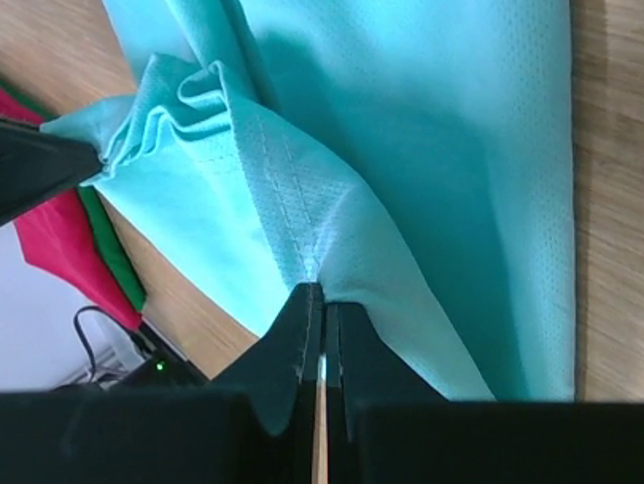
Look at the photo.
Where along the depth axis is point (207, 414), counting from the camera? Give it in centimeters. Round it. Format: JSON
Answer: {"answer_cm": 3}
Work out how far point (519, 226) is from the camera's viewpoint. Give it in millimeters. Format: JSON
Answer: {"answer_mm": 159}
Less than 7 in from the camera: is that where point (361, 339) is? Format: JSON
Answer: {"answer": true}
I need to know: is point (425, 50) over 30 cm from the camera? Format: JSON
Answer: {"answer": false}
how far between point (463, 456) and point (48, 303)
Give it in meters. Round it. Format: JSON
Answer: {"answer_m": 0.94}
